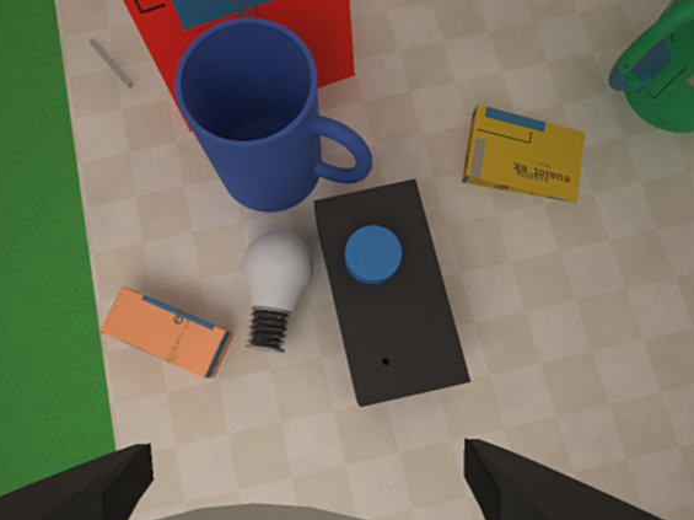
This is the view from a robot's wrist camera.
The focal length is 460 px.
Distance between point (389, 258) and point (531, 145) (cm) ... 15.2
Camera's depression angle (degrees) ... 76
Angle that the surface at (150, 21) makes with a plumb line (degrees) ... 16
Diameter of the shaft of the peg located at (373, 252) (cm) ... 3.2
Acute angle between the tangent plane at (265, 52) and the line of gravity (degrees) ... 0
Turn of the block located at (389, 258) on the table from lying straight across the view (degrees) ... 77
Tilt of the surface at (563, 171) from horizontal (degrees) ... 8
